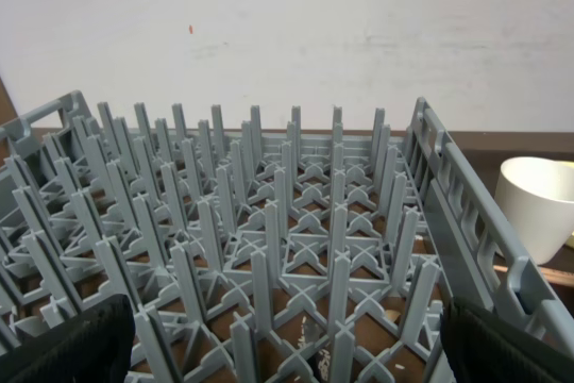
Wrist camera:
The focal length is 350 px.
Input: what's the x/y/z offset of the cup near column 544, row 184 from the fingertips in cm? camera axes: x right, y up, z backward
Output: 24.7, 4.1, -23.3
